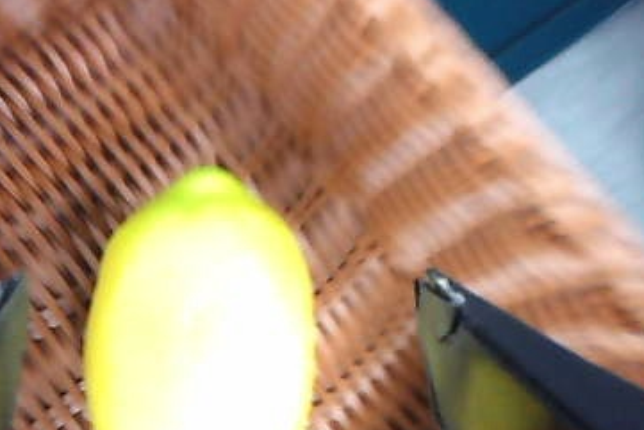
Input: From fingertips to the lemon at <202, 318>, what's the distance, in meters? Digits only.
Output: 0.06
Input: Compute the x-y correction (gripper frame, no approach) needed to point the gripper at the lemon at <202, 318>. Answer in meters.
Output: 0.01 to the left, then 0.03 down
